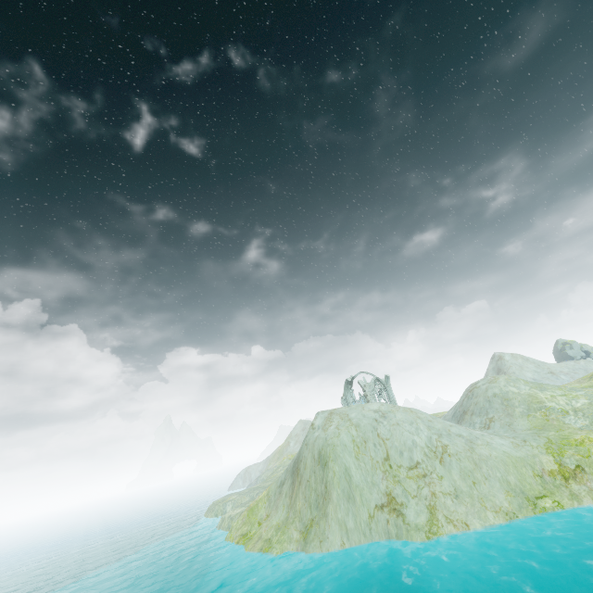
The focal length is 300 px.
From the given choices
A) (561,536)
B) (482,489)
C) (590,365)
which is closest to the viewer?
(561,536)

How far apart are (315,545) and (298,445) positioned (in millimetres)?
53982

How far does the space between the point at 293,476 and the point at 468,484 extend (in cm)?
1419

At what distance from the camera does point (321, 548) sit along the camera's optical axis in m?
19.8

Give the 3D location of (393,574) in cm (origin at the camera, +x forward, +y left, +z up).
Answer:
(1788, -584, -1679)

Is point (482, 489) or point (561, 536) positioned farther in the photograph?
point (482, 489)

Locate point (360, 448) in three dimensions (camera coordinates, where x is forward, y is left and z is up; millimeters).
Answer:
(23156, -5029, -11904)

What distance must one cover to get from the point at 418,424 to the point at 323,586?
12.3 meters

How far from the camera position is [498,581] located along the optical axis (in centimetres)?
1455

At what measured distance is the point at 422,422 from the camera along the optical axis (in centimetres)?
2377

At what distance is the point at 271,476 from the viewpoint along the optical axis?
5238 cm

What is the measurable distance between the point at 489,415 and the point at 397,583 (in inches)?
621

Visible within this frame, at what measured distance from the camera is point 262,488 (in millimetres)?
44406

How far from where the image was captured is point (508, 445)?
68.6 feet

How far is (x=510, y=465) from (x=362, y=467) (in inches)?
379

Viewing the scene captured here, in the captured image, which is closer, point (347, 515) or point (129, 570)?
point (347, 515)

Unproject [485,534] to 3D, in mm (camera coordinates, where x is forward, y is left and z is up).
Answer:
(16781, -10672, -13451)

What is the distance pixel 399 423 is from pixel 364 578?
32.9 feet

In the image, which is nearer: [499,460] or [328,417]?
[499,460]

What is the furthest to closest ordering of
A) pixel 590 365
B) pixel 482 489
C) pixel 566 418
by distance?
1. pixel 590 365
2. pixel 566 418
3. pixel 482 489

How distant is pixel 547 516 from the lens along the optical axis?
16.8 meters

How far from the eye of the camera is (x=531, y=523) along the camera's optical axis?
16.7m

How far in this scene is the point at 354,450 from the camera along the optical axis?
2311 cm
